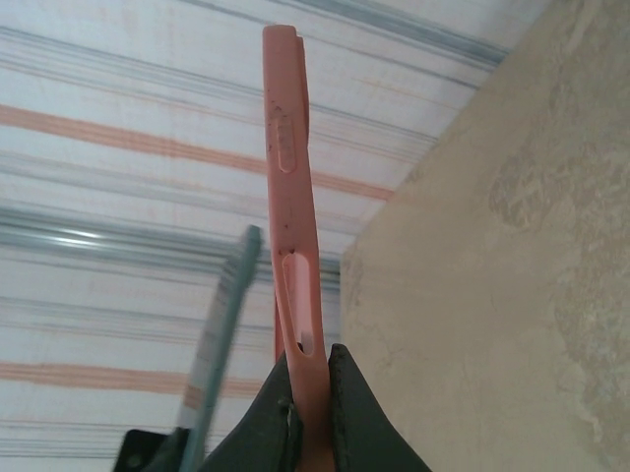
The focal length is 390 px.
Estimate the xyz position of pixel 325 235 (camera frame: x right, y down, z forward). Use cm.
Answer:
(2.5, 0.4, 76.3)

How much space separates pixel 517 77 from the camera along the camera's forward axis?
38.7 centimetres

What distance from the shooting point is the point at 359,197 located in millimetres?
649

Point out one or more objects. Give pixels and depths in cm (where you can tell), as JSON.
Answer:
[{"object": "phone", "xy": [224, 316]}, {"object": "case", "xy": [290, 197], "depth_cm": 8.5}]

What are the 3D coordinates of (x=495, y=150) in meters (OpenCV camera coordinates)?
(0.190, -0.086, 0.400)

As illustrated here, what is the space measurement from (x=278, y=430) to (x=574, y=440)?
30.4 centimetres

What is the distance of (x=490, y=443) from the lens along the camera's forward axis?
342 mm

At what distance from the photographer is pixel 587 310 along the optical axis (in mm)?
276

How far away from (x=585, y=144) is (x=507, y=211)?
0.294ft

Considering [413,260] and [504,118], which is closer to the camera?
[504,118]

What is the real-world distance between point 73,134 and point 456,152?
517mm

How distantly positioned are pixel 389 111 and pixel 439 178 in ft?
0.35

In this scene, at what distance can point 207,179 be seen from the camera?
62.2 cm

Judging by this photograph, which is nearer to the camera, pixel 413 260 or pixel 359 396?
pixel 359 396

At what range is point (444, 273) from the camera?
0.46 meters

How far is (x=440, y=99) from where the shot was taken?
467 millimetres

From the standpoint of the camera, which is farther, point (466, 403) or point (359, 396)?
point (466, 403)

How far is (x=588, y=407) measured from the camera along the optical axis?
0.26 m
